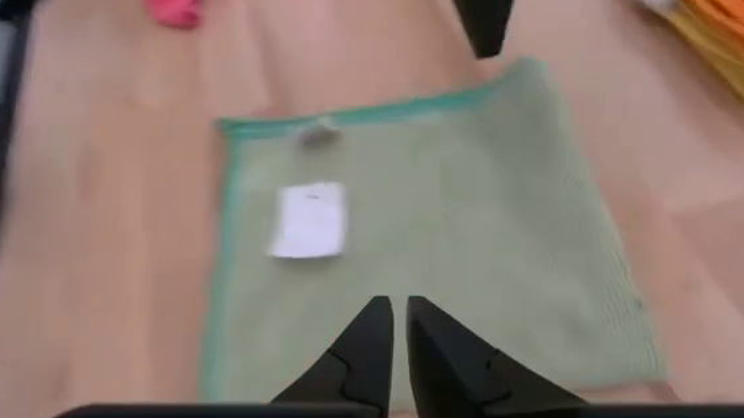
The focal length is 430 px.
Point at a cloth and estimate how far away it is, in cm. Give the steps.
Pixel: (482, 234)
Edge pixels: (218, 263), (608, 217)
Apparent size = sqrt((608 - 218)^2 + (263 - 217)^2) = 393 px
Physical size ≈ 21.0 cm
Distance from the camera = focal length * physical size / apparent size = 430 * 21.0 / 393 = 23.0 cm
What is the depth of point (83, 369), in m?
0.22
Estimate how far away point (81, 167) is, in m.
0.29
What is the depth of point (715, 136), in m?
0.23
